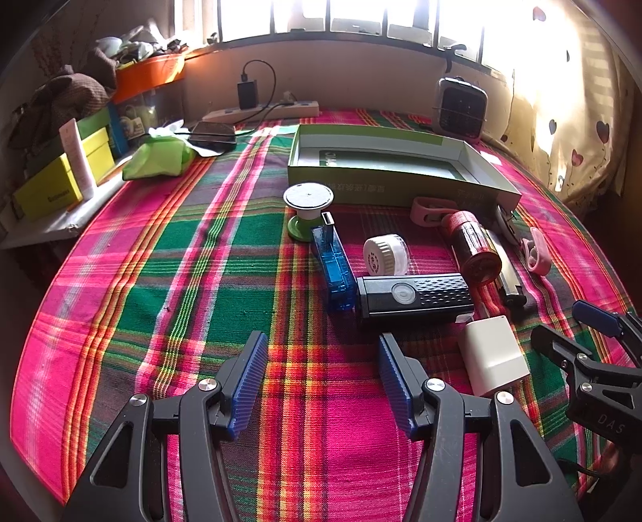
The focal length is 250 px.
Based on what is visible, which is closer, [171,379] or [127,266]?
[171,379]

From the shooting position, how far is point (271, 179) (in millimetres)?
244

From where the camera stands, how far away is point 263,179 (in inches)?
9.69

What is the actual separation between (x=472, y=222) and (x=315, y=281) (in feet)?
0.40

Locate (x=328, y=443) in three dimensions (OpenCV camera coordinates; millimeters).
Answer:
(4, 76, 92)

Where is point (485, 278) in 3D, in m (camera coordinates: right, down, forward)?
(0.113, 0.004, 0.142)

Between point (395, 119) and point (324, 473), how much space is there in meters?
0.62

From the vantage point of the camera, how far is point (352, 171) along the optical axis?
184 millimetres

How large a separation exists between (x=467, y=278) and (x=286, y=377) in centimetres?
12.9

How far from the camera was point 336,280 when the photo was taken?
128 millimetres

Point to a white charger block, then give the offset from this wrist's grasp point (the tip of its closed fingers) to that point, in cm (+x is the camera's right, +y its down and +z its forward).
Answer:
(493,355), offset (8.7, 0.7, -3.3)

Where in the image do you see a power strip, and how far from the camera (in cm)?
[261,112], 43.0 cm

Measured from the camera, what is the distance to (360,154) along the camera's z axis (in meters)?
0.29

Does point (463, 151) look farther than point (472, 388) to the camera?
Yes

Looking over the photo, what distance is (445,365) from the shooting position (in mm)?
116

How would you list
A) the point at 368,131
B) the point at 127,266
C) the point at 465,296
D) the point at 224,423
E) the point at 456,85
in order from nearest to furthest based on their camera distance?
1. the point at 224,423
2. the point at 465,296
3. the point at 127,266
4. the point at 368,131
5. the point at 456,85

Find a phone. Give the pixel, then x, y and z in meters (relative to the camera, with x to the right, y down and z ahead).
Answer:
[213,135], at (-0.156, -0.200, 0.295)

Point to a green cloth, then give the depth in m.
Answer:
(158, 159), 0.241 m

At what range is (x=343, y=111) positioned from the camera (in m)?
0.51

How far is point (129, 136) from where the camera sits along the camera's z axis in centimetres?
40.1

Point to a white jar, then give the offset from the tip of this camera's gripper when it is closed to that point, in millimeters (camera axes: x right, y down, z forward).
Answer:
(385, 253), offset (37, -46, 8)

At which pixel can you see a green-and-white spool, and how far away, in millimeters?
(306, 204), 158 millimeters

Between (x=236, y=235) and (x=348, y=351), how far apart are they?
0.400 feet
